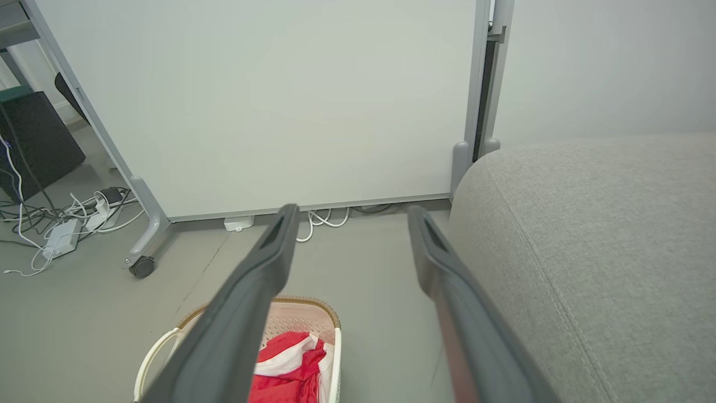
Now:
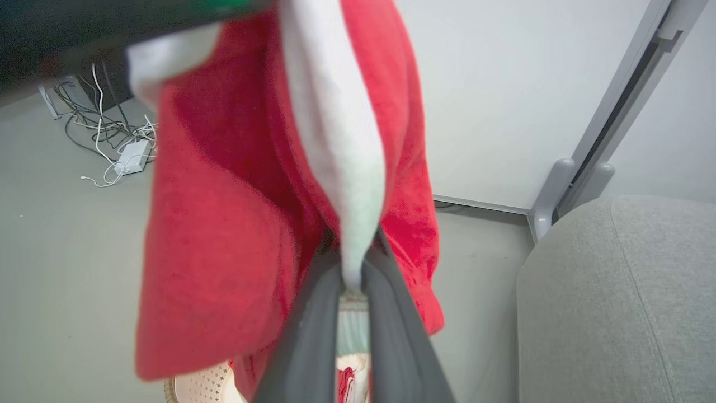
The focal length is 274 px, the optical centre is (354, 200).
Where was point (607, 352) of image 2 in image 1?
[497, 257]
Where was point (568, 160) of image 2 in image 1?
[463, 143]
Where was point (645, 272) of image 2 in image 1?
[510, 192]
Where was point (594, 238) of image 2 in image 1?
[477, 184]
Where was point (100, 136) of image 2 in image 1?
[23, 226]
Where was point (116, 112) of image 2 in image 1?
[40, 198]
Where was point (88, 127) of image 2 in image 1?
[7, 220]
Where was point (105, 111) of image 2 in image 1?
[27, 199]
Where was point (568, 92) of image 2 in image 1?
[443, 89]
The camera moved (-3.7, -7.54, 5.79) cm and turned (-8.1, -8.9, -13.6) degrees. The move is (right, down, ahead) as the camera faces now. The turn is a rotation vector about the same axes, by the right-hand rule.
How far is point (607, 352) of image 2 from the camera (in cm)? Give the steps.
In image 1: (497, 257)
Lens distortion: too large to triangulate
Depth ≈ 24.1 cm
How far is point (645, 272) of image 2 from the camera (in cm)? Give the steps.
In image 1: (510, 192)
Lens distortion: too large to triangulate
Depth ≈ 26.1 cm
